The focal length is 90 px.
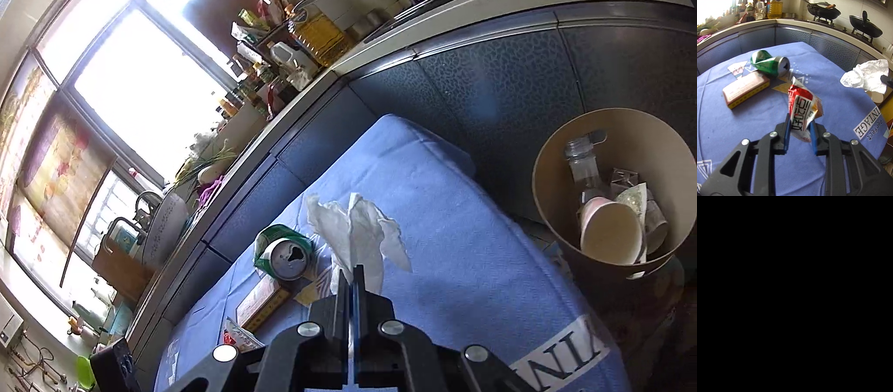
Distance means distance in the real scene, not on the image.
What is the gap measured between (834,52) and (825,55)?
0.268 feet

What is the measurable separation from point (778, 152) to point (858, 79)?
0.651 feet

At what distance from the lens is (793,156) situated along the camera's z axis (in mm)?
147

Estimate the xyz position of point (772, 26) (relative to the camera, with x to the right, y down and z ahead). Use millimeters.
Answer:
(-219, -654, 651)

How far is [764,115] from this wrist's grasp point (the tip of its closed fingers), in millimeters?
93

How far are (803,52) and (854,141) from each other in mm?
370

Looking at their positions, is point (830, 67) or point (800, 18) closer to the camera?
point (830, 67)

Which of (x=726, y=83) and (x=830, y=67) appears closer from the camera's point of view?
(x=726, y=83)

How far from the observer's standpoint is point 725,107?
0.185m

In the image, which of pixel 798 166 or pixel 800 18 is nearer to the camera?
pixel 798 166

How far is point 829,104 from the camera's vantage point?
224mm

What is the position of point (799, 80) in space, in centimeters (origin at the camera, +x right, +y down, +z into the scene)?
(1.2, -4.7, 25.1)

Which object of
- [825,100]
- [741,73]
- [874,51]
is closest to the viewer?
[825,100]

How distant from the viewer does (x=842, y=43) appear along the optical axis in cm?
47.6

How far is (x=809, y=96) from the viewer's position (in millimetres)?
99

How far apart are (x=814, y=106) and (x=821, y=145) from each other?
0.044 metres

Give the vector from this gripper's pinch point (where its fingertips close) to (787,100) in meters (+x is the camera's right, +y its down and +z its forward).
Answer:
(-0.025, -0.025, 0.086)

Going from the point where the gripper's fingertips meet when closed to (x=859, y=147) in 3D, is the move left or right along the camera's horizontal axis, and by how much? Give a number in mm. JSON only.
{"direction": "right", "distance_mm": 43}

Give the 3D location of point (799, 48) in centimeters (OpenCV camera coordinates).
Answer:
(1.7, -22.8, 38.0)

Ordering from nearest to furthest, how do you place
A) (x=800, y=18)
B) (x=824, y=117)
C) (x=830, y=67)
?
(x=824, y=117) → (x=830, y=67) → (x=800, y=18)

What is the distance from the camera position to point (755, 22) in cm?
50.6

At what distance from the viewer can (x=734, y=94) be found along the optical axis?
18.3 cm

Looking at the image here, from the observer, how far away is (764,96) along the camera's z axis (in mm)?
219

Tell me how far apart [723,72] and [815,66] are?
33.3 cm

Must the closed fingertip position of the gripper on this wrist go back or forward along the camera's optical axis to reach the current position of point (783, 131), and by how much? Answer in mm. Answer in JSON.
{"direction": "back", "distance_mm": 49}

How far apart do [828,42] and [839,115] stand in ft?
1.811

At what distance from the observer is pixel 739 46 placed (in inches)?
21.60
